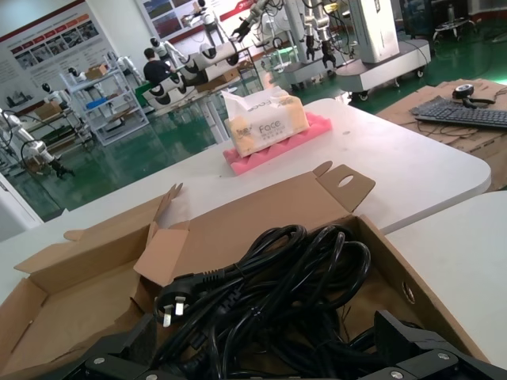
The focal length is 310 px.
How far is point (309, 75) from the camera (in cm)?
326.4
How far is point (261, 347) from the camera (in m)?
0.284
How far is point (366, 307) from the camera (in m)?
0.293
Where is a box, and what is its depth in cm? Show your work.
Location: (50, 108)
Opposite edges: (37, 115), (59, 105)
Span in the image = √((59 − 37)² + (115 − 105)²) = 24 px
True span ≈ 46.8 cm
Distance = focal length × true span / span in the image = 310 × 46.8 / 24 = 604.5 cm
